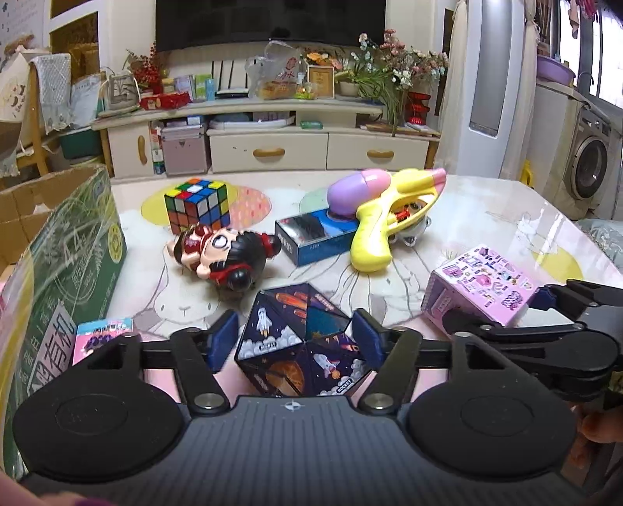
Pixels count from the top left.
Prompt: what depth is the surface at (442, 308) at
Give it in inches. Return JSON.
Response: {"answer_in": 7.5}

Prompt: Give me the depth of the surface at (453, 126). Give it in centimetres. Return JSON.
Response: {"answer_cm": 118.5}

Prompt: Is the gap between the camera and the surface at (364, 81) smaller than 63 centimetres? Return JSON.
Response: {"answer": false}

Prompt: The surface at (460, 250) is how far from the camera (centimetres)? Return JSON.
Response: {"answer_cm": 30.1}

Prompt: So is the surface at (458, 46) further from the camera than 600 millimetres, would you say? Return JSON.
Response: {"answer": true}

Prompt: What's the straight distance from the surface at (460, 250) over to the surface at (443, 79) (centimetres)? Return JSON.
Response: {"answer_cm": 141.9}

